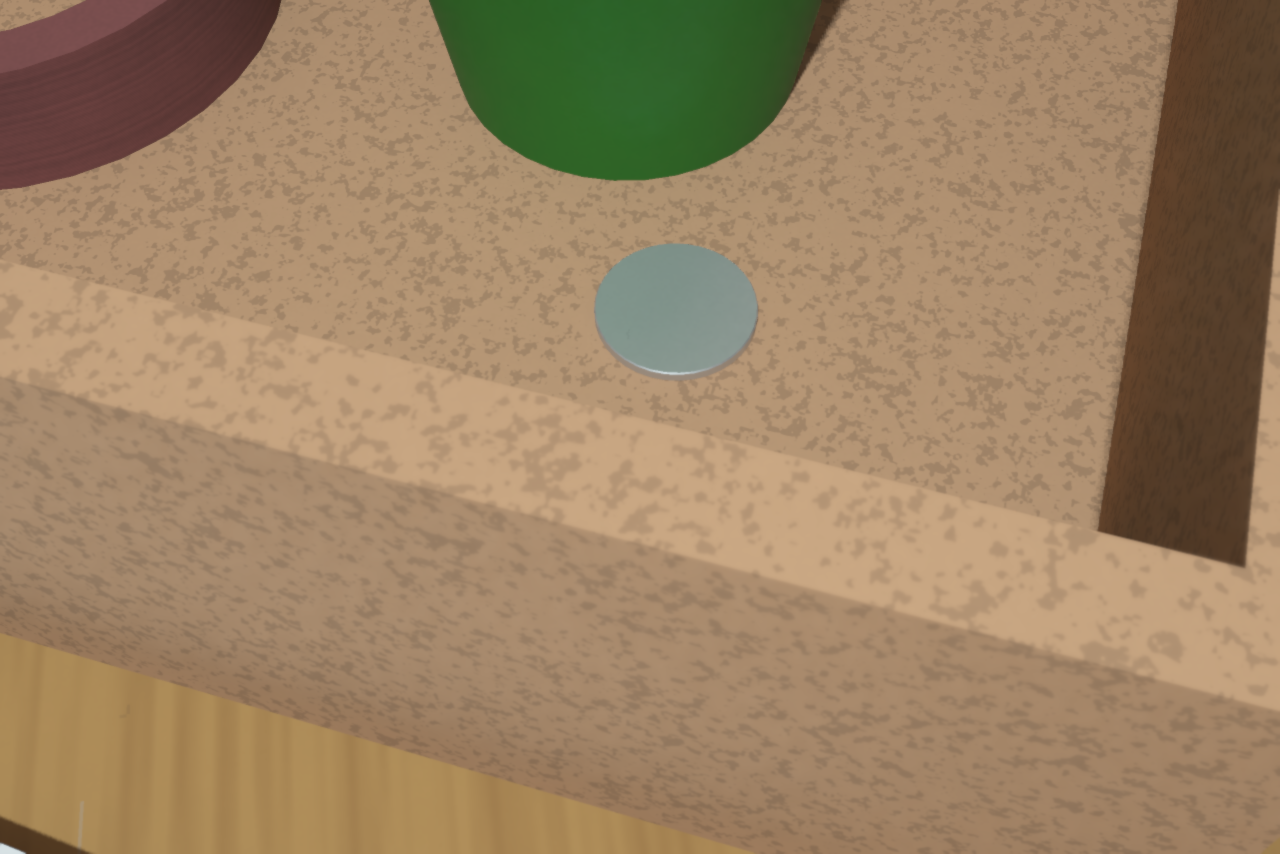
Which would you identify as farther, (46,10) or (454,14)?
(46,10)

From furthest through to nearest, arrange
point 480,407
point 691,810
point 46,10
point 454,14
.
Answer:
point 46,10, point 454,14, point 691,810, point 480,407

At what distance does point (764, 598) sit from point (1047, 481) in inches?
3.84

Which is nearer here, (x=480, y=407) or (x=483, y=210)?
(x=480, y=407)

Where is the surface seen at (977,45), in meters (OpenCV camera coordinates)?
(0.059, -0.067, 0.263)

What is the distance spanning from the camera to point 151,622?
0.603 feet

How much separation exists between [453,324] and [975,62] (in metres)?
0.103

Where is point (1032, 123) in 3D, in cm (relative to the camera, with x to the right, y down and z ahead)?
(6.6, -5.1, 25.3)

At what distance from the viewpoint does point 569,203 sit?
0.799 ft

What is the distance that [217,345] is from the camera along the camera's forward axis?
14.0cm

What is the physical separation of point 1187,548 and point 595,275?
0.111 metres

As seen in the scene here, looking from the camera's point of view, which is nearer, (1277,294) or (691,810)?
(1277,294)

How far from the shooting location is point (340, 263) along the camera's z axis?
0.778ft

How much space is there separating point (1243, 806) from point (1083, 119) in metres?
0.146

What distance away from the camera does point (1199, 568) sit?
0.127 meters

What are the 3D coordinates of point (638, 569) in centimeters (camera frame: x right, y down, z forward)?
(0.0, 1.3, 13.3)

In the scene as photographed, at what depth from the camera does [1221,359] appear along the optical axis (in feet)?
0.516

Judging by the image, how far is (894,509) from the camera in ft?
0.427

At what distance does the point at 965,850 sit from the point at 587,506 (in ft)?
0.223

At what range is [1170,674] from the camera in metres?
0.122

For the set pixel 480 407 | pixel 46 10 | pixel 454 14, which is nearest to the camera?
pixel 480 407

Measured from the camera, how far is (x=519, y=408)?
136mm

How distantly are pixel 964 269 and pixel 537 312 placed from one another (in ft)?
0.221
